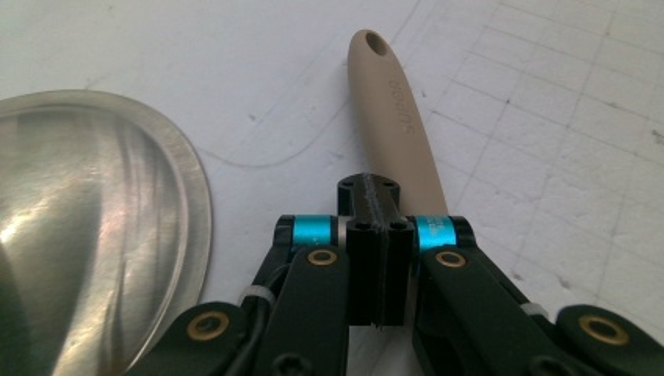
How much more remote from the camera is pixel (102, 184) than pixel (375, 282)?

1.8 inches

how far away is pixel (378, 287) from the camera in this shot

3.0 inches

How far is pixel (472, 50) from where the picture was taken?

5.9 inches

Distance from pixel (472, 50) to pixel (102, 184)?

6.3 inches

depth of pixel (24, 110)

5.4 inches

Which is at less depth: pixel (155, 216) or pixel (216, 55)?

Pixel (155, 216)

